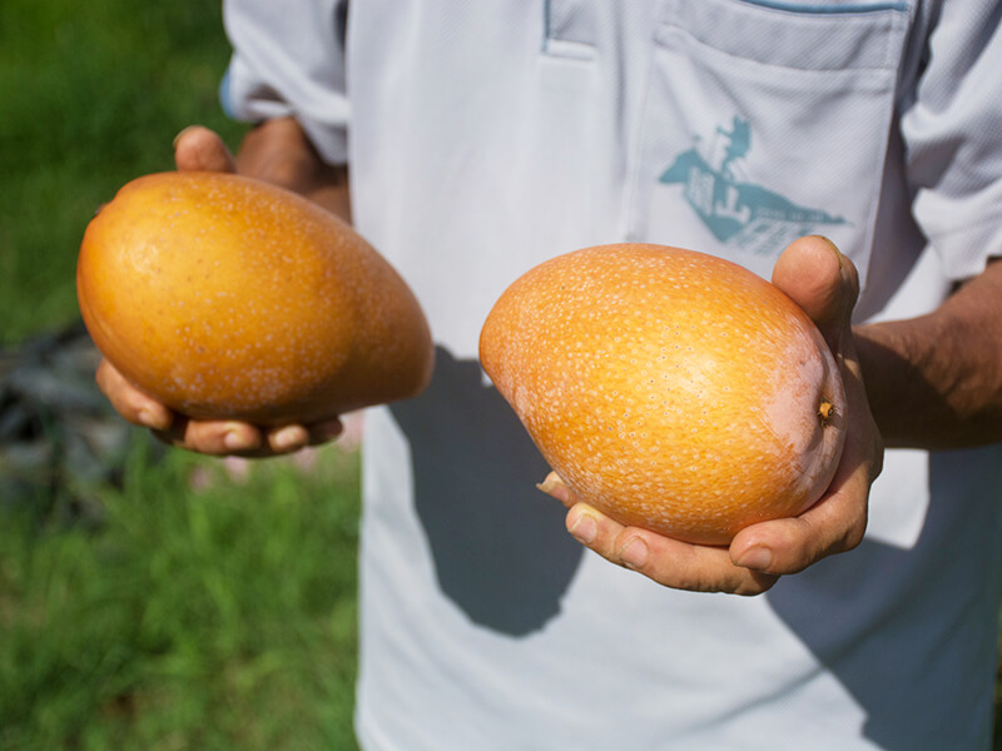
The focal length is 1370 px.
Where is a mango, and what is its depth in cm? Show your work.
Pixel: (670, 387)
Endpoints: (495, 304), (836, 467)
Size in pixels = sqrt((836 - 495)**2 + (467 - 304)**2) = 378 px
Actual size ~ 16.0 cm
Depth = focal length * actual size / size in pixels = 1370 * 16.0 / 378 = 58.0 cm
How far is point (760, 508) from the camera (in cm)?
57.9
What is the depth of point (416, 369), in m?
0.700
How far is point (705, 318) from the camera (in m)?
0.580
